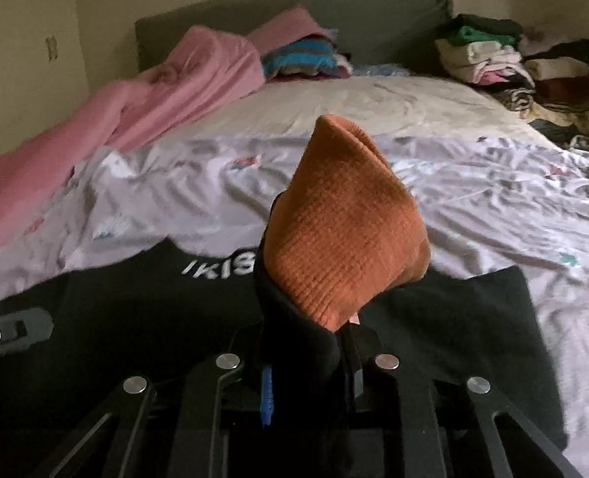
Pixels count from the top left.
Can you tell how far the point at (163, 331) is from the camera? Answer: 210 mm
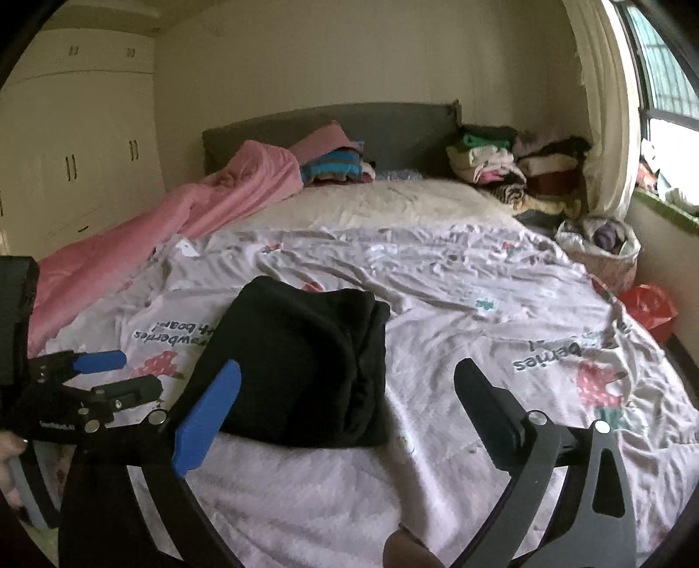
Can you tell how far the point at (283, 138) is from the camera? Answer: 1834 mm
